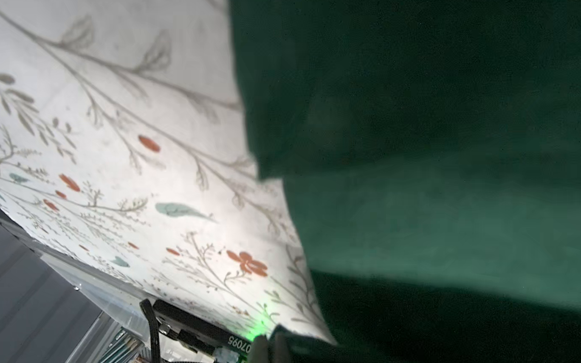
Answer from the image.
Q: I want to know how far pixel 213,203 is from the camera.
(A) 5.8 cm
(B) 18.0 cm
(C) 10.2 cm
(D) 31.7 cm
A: C
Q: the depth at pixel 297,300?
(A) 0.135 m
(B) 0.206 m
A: A
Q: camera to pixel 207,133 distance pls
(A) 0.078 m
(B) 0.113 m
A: A
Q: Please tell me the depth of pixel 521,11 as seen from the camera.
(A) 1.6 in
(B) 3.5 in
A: A
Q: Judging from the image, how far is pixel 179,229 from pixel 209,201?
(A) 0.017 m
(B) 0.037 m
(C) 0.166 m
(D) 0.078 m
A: B
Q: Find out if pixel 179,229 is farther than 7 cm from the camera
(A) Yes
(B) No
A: A
